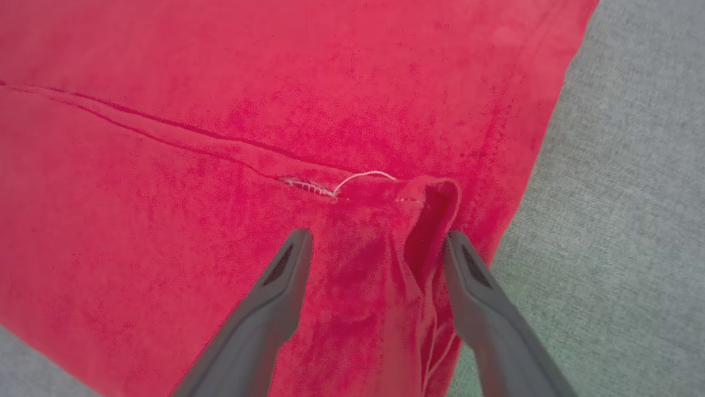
1. Estimate the camera's range to the surface at [286, 133]. (Unit: inches)
5.5 inches
2. Measure the surface at [314, 166] to the surface at [543, 20], straight line. (Unit: inches)
4.2 inches
3. How far from the camera would you say the surface at [543, 20] is in inches?
4.9 inches
